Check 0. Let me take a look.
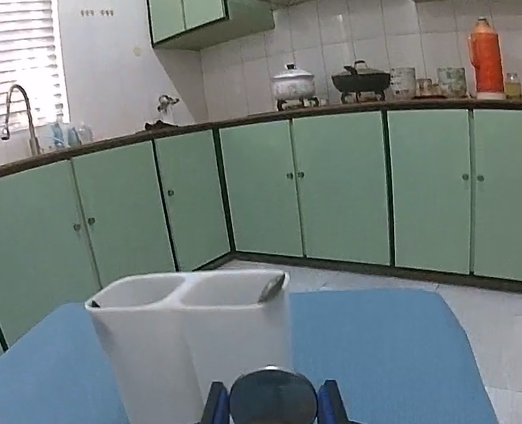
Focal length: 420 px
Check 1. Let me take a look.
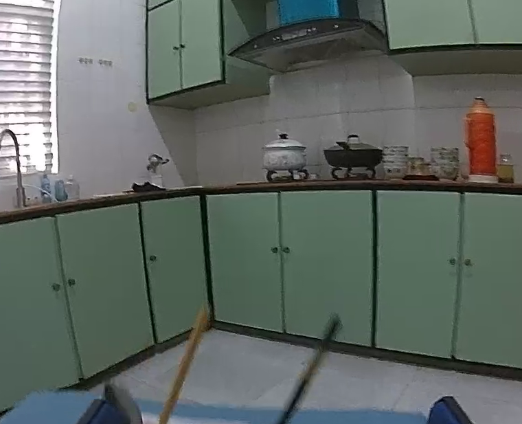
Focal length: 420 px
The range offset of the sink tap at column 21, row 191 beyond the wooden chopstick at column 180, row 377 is 5 ft.
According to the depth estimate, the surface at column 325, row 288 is 6 ft from the camera.
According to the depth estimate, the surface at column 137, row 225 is 6 ft from the camera.
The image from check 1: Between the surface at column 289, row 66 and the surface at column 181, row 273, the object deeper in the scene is the surface at column 289, row 66.
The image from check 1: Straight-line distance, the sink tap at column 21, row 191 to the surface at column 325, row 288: 5 ft.
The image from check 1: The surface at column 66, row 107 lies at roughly 7 ft from the camera.
